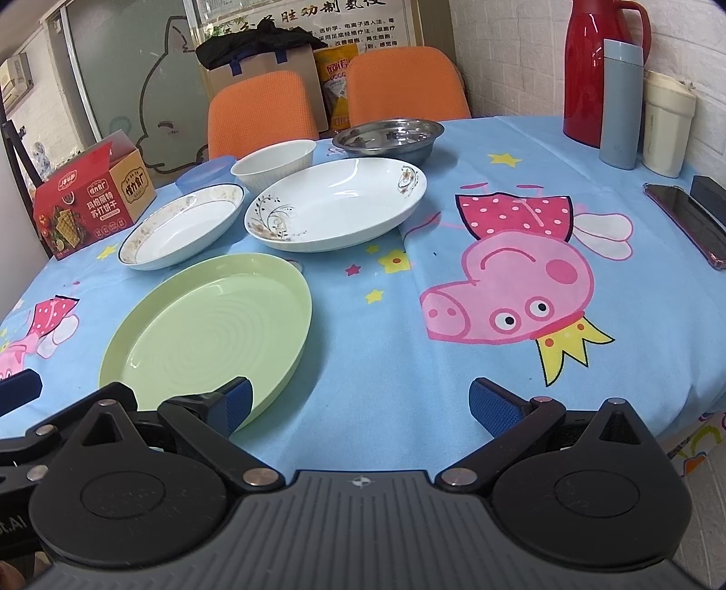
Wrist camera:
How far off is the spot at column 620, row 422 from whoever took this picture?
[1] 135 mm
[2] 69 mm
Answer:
[2] 69 mm
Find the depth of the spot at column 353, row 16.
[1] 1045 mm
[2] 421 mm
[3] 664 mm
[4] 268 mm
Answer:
[1] 1045 mm
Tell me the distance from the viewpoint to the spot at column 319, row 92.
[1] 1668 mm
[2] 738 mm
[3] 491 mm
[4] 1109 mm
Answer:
[4] 1109 mm
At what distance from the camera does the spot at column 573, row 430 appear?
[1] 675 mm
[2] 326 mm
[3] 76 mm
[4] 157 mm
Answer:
[3] 76 mm
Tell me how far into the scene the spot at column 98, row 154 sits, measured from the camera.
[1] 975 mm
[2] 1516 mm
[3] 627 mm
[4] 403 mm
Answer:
[4] 403 mm
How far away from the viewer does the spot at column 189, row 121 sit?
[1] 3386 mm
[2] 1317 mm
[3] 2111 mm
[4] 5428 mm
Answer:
[2] 1317 mm
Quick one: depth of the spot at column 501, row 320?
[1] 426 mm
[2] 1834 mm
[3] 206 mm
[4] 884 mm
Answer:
[3] 206 mm
